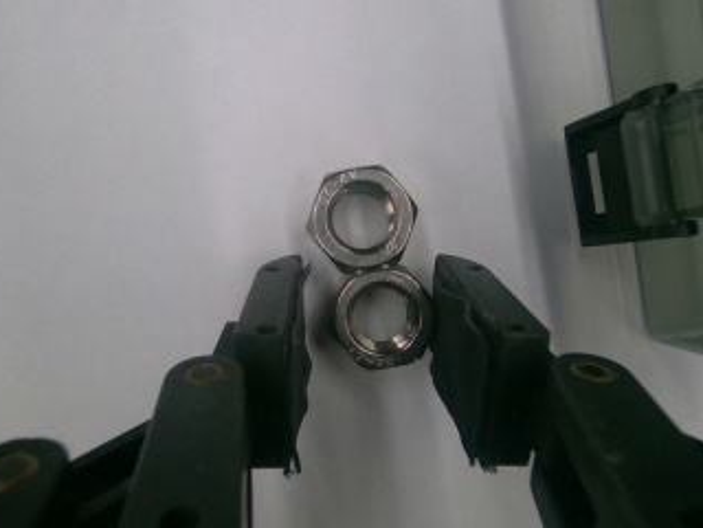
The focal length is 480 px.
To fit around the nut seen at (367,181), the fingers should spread two centimetres.
